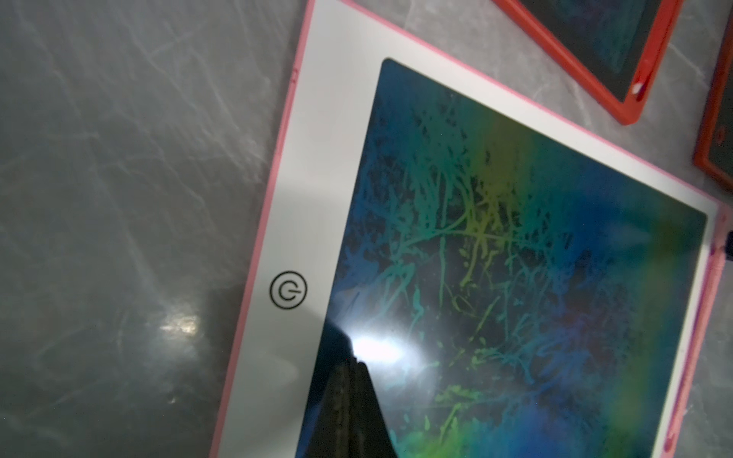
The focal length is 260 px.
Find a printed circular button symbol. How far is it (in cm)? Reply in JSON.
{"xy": [288, 288], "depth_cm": 9.0}
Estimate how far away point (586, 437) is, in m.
0.142
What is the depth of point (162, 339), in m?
0.082
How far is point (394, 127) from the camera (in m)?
0.097
